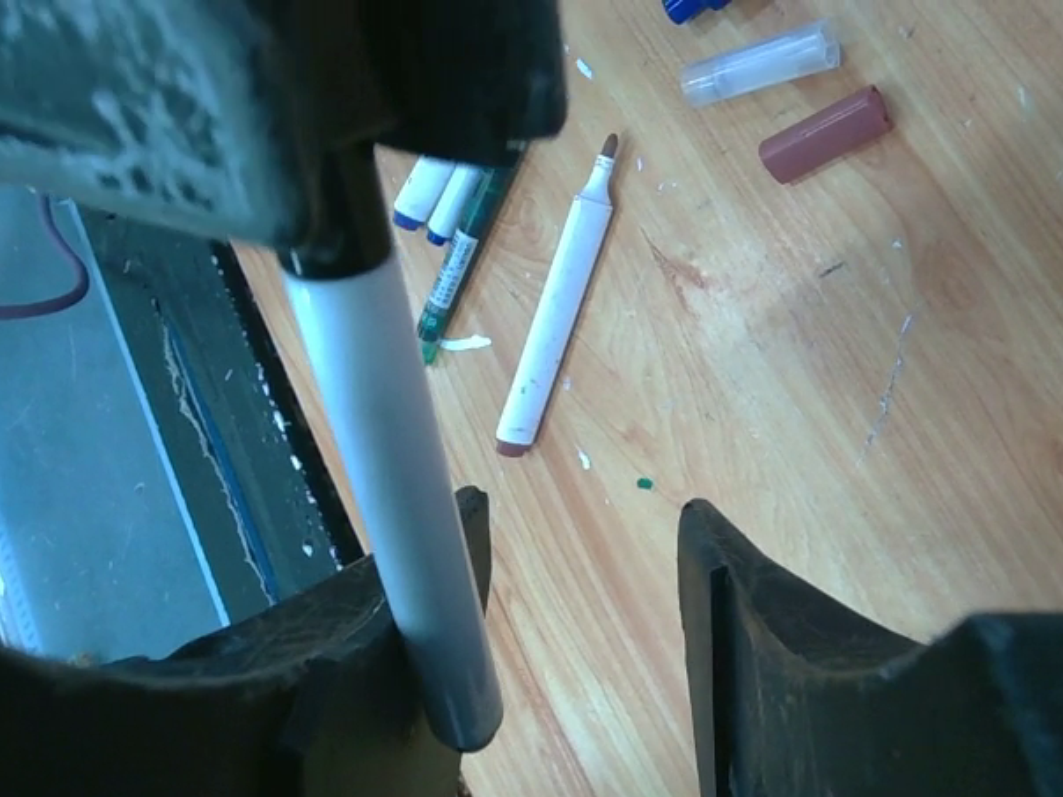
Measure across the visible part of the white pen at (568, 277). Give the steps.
Actual span ≈ 11.1 cm
Opposite edges: (508, 456), (616, 136)
Apparent span = √((616 − 508)² + (456 − 136)²) = 338 px
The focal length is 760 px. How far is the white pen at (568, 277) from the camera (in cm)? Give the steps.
Depth = focal length × actual span / apparent span = 760 × 11.1 / 338 = 25.0 cm
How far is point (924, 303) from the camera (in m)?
0.18
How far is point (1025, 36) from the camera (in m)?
0.17
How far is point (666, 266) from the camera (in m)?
0.23
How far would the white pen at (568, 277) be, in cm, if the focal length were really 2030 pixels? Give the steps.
Depth = focal length × actual span / apparent span = 2030 × 11.1 / 338 = 66.7 cm
